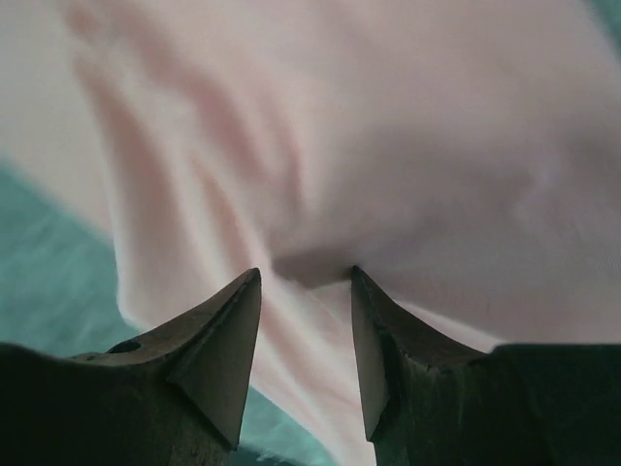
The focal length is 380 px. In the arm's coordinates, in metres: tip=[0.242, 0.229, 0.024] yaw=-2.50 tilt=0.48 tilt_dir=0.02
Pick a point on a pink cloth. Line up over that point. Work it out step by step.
Pink cloth: at (428, 143)
Going straight down, the gripper lands at: (311, 268)
Error right in the image ~ 0.037 m
Error up in the image ~ 0.057 m
Image right, in the arm's axes = (cos(yaw), sin(yaw)) = (cos(-2.50), sin(-2.50)) = (-0.801, -0.598)
Image up, in the arm's axes = (-sin(yaw), cos(yaw)) = (0.598, -0.801)
Move = error right * image right + error up * image up = 0.037 * (-0.801, -0.598) + 0.057 * (0.598, -0.801) = (0.004, -0.068) m
Target = tip + move = (0.242, 0.229) + (0.004, -0.068) = (0.246, 0.161) m
Distance to move = sqrt(0.004**2 + (-0.068)**2) = 0.068 m
Lined up before moving (within 0.02 m)? 0.068 >= 0.02, so no
